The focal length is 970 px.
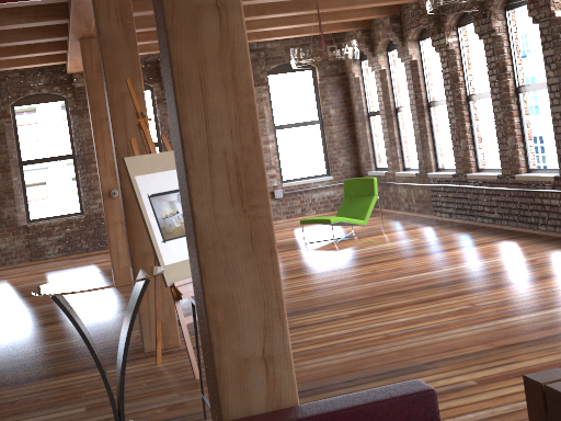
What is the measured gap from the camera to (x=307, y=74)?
17.8 m

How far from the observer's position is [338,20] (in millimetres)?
14168

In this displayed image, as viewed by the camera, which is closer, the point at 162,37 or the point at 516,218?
the point at 162,37

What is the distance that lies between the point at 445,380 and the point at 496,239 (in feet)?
19.0

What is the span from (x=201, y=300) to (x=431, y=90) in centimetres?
1117

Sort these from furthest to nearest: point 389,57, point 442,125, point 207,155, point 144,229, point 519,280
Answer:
point 389,57 → point 442,125 → point 519,280 → point 144,229 → point 207,155

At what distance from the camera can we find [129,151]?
7.80 m

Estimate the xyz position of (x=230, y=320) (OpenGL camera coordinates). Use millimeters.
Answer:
(-177, -393, -3558)

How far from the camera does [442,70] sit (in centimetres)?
1327

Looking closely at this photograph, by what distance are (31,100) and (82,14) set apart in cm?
701

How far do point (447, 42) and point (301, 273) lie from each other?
4.07m

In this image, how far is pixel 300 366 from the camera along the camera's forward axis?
6.67 metres

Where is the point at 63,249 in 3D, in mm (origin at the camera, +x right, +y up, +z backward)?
(-3664, -639, -16781)

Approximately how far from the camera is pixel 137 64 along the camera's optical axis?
779 centimetres

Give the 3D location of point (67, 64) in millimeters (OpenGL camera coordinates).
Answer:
(-3301, 2277, -15158)

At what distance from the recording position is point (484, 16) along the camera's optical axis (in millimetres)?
11551

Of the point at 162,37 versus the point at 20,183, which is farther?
the point at 20,183

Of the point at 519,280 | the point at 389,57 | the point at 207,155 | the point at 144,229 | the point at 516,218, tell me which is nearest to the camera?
the point at 207,155

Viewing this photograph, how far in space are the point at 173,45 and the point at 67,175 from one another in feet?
45.3

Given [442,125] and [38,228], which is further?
[38,228]

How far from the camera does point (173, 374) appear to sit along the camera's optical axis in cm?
703

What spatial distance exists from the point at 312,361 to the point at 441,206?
779 centimetres

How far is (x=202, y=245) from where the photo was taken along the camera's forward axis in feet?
11.6
